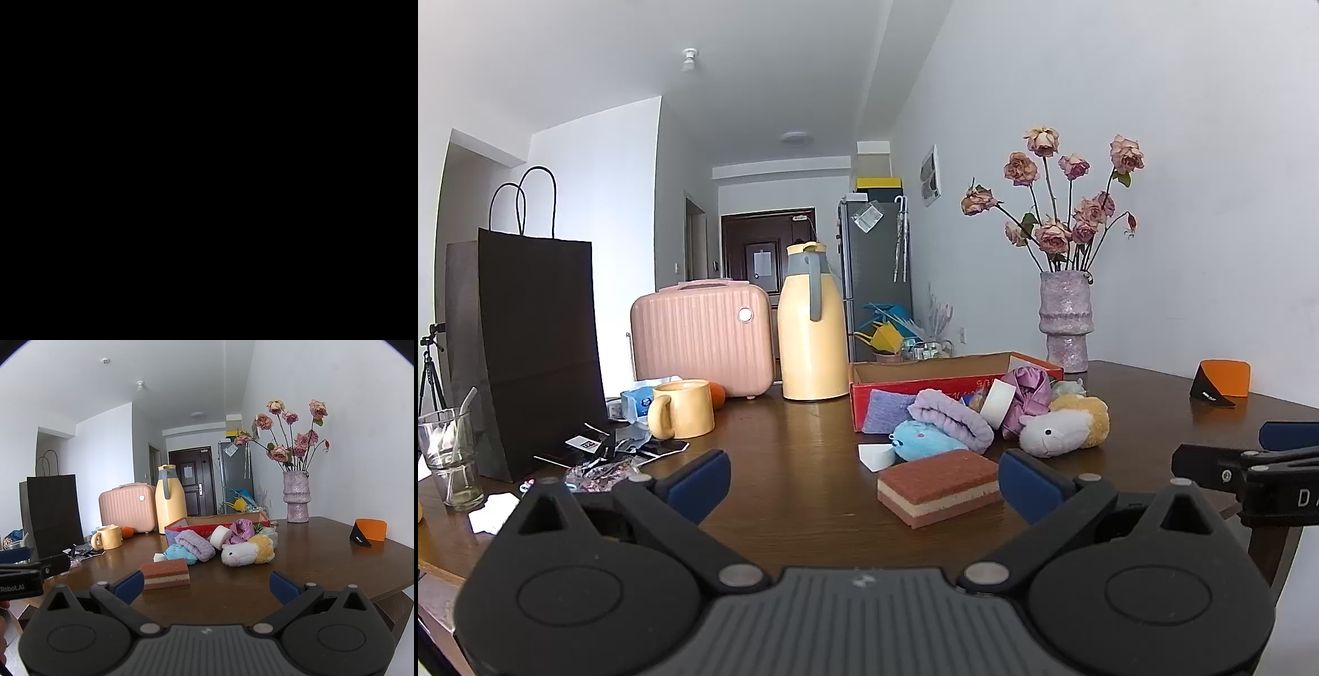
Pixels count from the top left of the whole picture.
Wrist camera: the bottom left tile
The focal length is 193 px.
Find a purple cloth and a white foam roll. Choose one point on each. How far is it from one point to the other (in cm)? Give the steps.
Purple cloth: pixel (242, 530), depth ≈ 51.9 cm
White foam roll: pixel (220, 535), depth ≈ 47.3 cm
Gap across the image ≈ 6.4 cm
Depth gap = 51.9 − 47.3 = 4.6 cm
Distance = √(gap across the image² + depth gap²) = √(6.4² + 4.6²) = 7.9 cm
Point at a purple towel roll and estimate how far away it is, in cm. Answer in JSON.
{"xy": [195, 544], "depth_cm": 45.8}
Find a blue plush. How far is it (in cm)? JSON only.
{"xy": [181, 553], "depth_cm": 44.8}
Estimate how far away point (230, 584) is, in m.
0.337
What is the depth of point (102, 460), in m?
2.884
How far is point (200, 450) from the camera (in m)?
4.838
